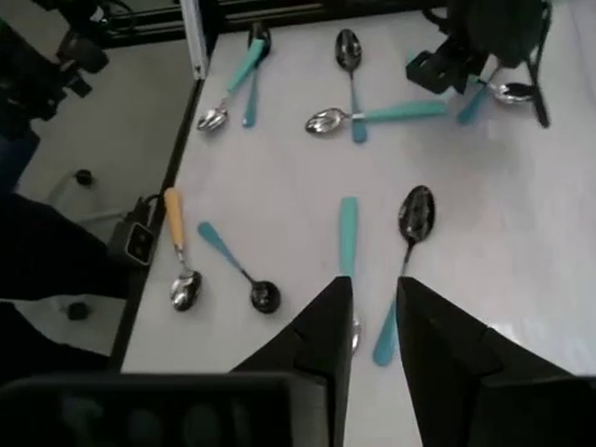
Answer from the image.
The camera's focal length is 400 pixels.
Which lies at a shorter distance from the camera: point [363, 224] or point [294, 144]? point [363, 224]
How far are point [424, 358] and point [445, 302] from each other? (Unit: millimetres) 14 mm
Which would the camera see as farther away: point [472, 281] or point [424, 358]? point [472, 281]
